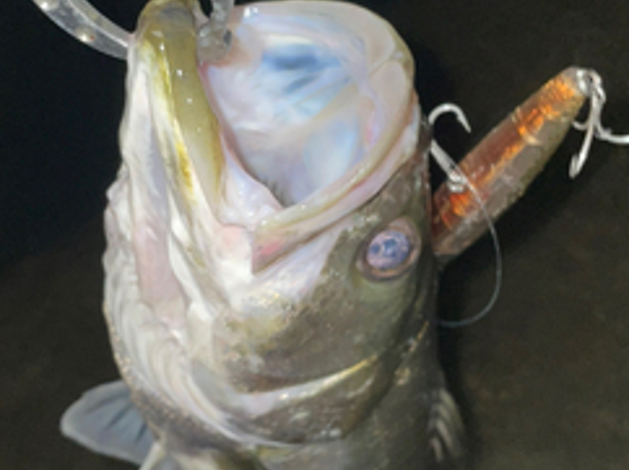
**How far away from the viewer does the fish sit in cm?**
30.0 cm

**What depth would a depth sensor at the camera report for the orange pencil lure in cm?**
36.5 cm

